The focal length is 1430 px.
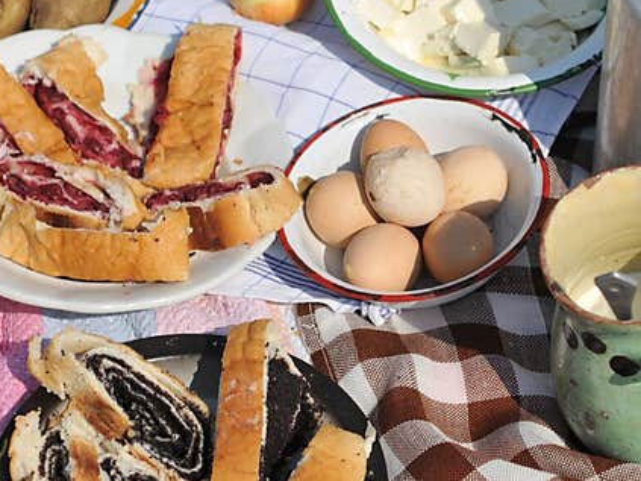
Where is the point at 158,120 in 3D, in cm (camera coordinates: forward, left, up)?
(202, 23, 17)

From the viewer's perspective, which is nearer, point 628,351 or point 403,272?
point 628,351

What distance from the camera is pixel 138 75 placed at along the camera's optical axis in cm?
209

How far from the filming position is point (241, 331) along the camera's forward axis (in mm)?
1698

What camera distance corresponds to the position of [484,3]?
2.08 meters

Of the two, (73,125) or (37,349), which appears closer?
(37,349)

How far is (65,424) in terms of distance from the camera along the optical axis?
1.66 m

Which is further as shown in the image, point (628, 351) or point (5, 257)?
point (5, 257)

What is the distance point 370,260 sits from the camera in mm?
1811

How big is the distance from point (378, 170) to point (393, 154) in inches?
1.2

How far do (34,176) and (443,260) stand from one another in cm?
56

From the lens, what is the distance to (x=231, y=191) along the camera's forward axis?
1.86m

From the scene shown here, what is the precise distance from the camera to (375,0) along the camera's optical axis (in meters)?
2.10

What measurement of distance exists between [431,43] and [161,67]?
395 millimetres

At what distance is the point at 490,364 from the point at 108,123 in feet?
2.07

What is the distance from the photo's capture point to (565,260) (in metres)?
1.63

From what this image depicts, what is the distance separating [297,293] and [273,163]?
18 cm

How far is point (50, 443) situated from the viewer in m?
1.65

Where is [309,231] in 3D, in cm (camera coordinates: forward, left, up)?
(190, 1, 1)

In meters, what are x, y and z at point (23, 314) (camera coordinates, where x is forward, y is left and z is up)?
(1.93, 0.39, -0.10)

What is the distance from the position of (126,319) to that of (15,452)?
0.33 meters
